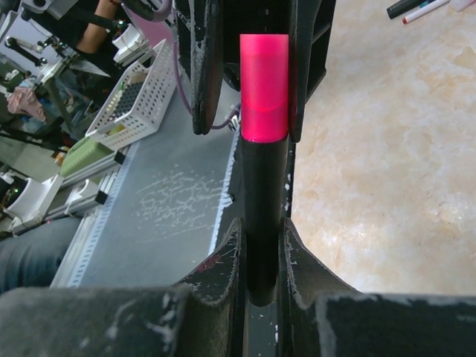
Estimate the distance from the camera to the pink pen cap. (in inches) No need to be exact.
4 inches.
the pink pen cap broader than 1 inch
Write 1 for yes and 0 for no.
0
